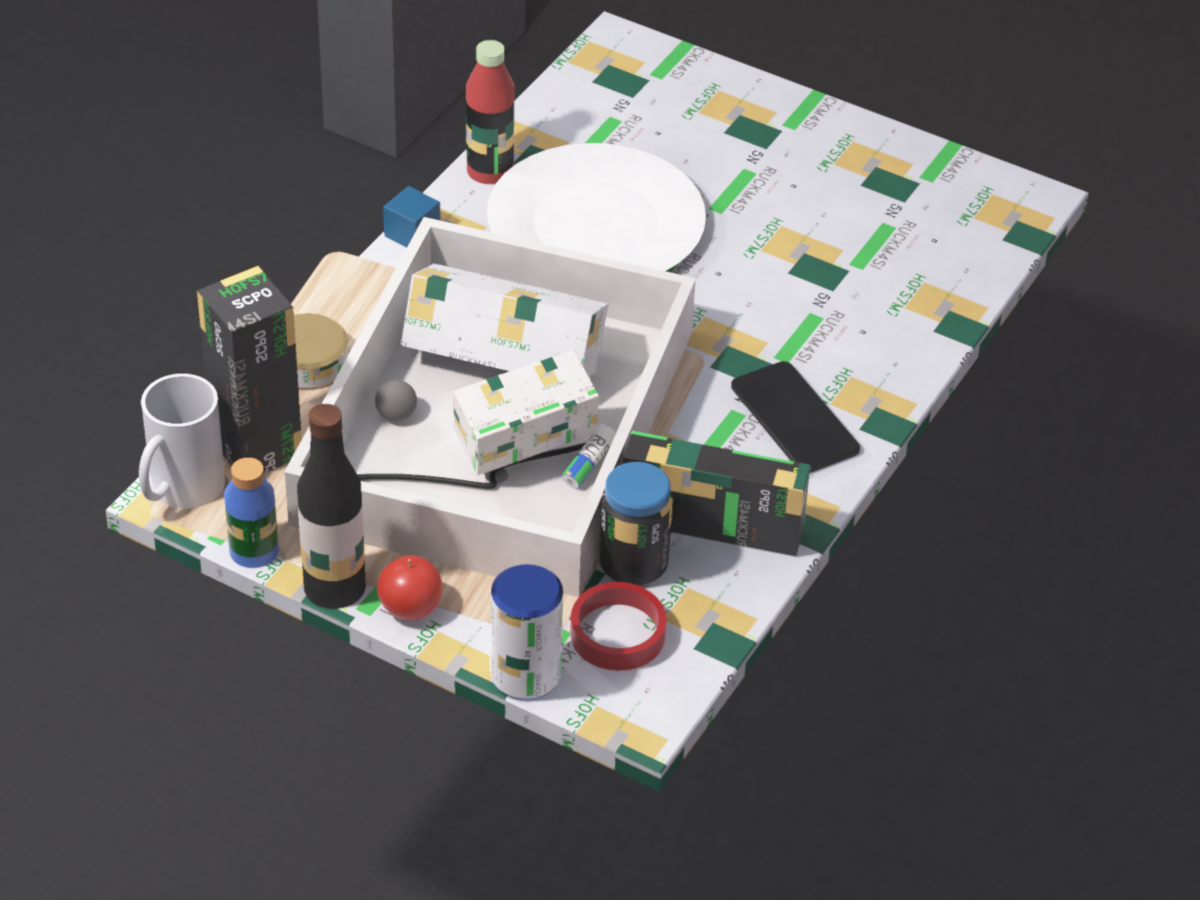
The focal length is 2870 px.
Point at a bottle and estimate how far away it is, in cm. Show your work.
Location: (330, 516)
Edge pixels: (298, 507), (361, 504)
Size in the image = sqrt((361 - 298)^2 + (507 - 504)^2) = 63 px
True size: about 5.9 cm
Depth = focal length * true size / size in the image = 2870 * 5.9 / 63 = 268.8 cm
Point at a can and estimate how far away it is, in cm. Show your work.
Location: (526, 631)
Edge pixels: (491, 631), (561, 631)
Size in the image = 561 - 491 = 70 px
True size: about 6.4 cm
Depth = focal length * true size / size in the image = 2870 * 6.4 / 70 = 262.4 cm
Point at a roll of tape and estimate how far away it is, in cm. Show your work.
Location: (613, 654)
Edge pixels: (570, 626), (665, 626)
Size in the image = 665 - 570 = 95 px
True size: about 9.0 cm
Depth = focal length * true size / size in the image = 2870 * 9.0 / 95 = 271.9 cm
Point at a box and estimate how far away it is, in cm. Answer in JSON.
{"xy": [252, 367], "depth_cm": 277.2}
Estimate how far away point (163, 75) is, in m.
4.585
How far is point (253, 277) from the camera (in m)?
2.779
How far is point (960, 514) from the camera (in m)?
3.946
